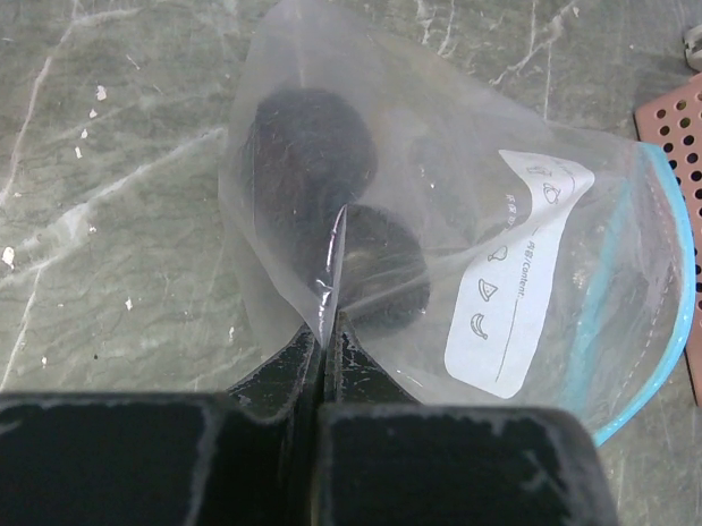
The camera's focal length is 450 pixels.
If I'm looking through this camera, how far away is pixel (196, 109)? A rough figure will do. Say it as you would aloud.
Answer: Nine inches
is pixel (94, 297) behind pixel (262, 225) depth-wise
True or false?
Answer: False
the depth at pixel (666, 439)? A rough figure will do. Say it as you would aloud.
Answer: Fourteen inches
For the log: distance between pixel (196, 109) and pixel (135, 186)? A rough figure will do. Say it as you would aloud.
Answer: Two inches
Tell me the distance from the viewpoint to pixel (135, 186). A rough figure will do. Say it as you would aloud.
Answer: Eight inches
